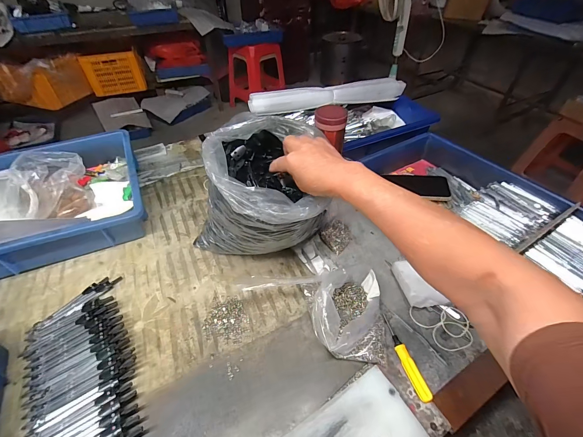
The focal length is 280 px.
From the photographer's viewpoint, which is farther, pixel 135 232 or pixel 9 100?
pixel 9 100

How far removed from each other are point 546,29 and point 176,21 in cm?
192.9

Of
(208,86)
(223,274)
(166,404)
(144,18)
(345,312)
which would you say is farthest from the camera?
(208,86)

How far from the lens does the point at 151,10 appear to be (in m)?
1.56

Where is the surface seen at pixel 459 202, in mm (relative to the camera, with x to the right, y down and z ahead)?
(353, -34, 595)

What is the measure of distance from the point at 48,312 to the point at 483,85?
2.49m

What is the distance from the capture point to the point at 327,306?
400 millimetres

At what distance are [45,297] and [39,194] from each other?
201 millimetres

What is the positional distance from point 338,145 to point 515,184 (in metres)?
0.35

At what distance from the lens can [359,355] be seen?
38.5 centimetres

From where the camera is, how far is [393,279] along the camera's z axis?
48.2 cm

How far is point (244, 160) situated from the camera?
413mm

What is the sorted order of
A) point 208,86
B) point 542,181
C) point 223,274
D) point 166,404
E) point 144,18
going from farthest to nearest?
point 208,86
point 144,18
point 542,181
point 223,274
point 166,404

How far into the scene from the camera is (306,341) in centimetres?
41.4

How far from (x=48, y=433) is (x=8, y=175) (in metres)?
0.41

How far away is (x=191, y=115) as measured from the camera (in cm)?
203.4

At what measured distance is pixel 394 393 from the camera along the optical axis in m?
0.36

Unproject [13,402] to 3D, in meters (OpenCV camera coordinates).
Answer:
(-0.351, 0.232, 0.358)

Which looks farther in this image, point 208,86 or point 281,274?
point 208,86

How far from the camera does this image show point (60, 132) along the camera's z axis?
1.87m

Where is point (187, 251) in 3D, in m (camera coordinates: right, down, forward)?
(-0.194, 0.062, 0.527)

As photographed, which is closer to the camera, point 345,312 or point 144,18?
point 345,312

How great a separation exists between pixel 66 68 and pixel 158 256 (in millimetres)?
1763
